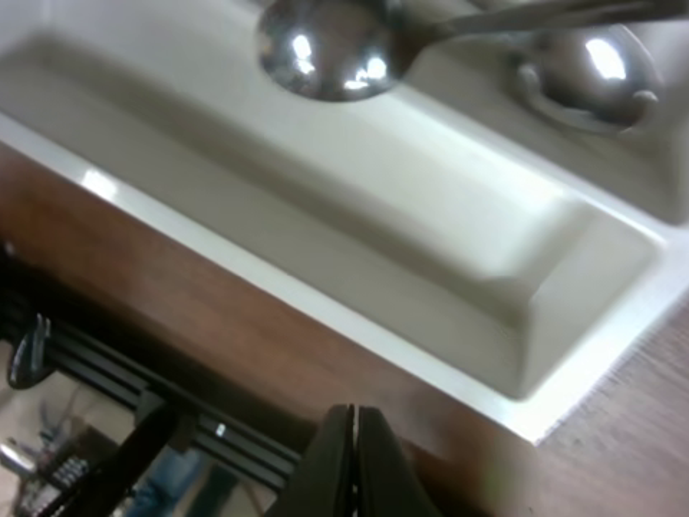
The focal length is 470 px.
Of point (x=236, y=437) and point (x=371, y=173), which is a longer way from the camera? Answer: point (x=236, y=437)
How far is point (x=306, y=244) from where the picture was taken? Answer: about 24.0 centimeters
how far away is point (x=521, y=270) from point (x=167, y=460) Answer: about 31.1 centimeters
